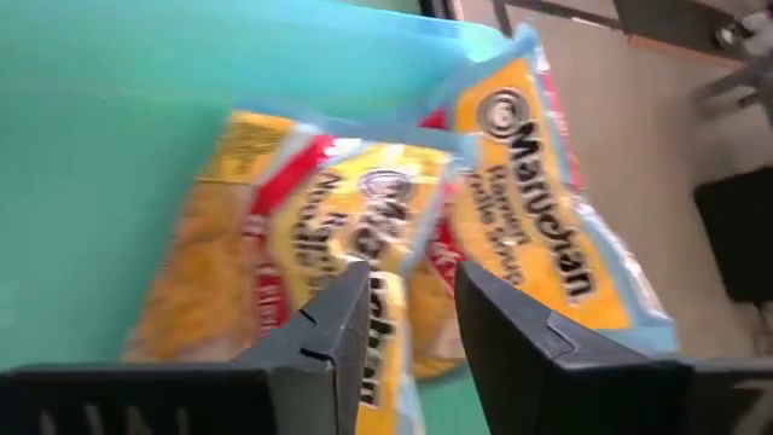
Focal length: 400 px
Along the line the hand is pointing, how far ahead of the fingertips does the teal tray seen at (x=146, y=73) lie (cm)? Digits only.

8.6

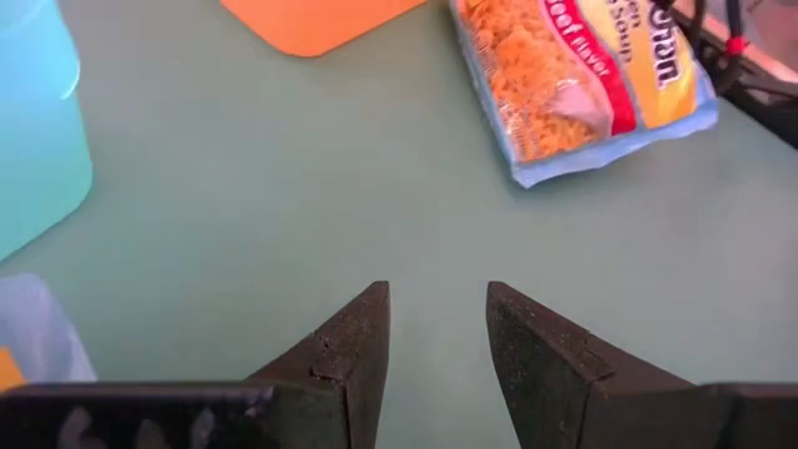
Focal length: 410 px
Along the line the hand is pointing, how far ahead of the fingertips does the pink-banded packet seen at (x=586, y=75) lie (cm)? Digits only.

11.5

